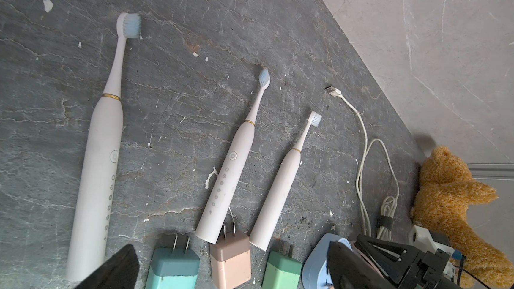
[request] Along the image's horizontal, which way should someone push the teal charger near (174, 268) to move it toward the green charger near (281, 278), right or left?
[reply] right
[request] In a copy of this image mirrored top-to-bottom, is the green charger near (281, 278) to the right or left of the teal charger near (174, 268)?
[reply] right
